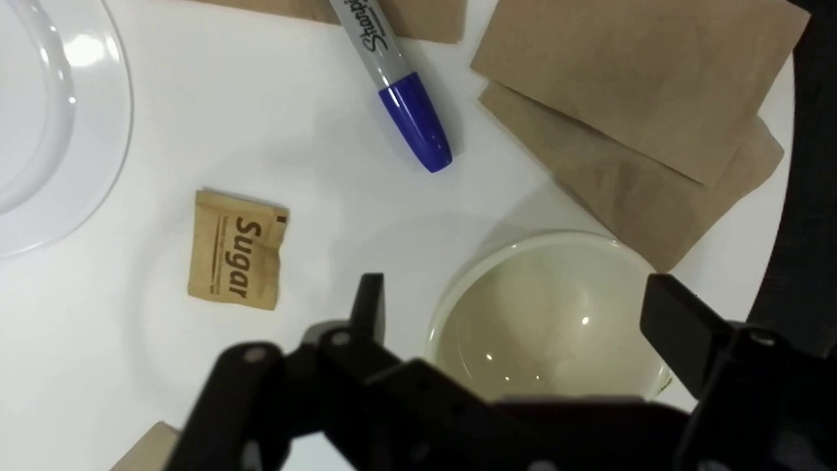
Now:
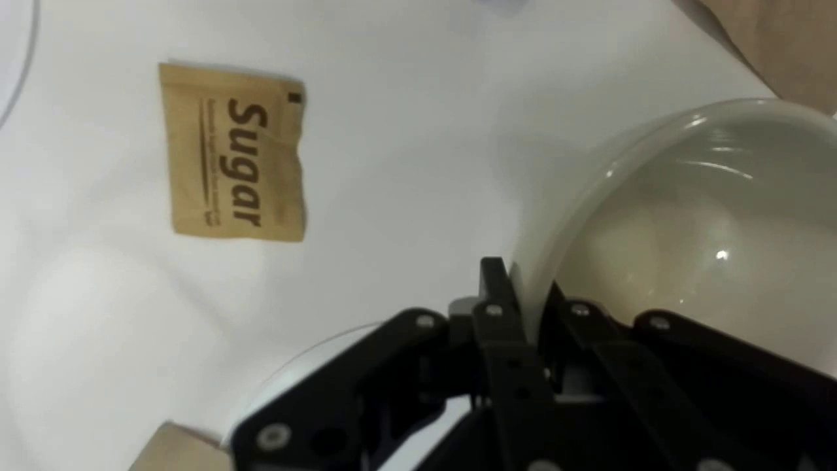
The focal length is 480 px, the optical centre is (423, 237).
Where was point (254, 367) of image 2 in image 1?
hidden
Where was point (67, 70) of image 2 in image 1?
[137, 188]
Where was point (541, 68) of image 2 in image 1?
[454, 216]
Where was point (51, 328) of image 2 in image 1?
[95, 347]
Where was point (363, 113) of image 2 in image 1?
[326, 233]
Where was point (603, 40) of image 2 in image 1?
[499, 203]
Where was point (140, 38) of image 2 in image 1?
[186, 174]
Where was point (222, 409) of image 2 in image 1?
hidden
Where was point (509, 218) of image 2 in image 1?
[423, 312]
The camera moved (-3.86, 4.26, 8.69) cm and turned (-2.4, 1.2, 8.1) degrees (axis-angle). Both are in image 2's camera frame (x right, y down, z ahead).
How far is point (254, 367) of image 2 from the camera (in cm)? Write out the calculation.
In image 1: hidden, so can't triangulate
Depth ~ 21.1 cm
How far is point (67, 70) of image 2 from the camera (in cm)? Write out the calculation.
In image 1: (137, 188)
Lens distortion: small
Without the rotation = (137, 188) rotated by (2.4, -1.2, -8.1) degrees = (117, 209)
Shift in y = 209 - 70 = 139 px
Pixels from centre = 209 - 237 = -28 px
Depth = (focal length * move down - pixels from centre * move ahead) / shift = (480 * 4.26 - (-28) * 8.69) / 139 = (2044.8 - (-243.32)) / 139 = 2288.12 / 139 = 16.5 cm
